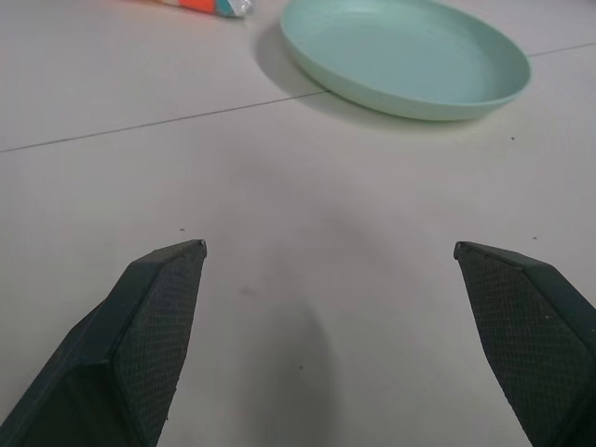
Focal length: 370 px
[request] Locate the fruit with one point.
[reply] I can't find the fruit in this picture.
